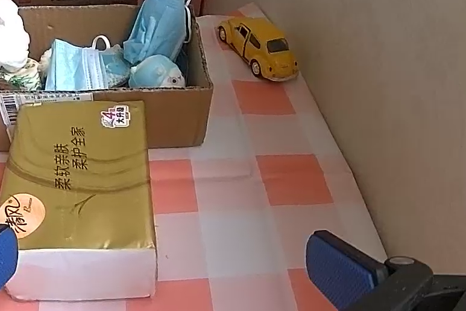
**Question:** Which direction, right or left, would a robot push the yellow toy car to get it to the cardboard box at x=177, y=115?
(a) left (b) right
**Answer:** (a) left

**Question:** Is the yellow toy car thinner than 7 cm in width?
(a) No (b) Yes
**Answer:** (b) Yes

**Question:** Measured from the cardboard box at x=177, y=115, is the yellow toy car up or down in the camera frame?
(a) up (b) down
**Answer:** (a) up

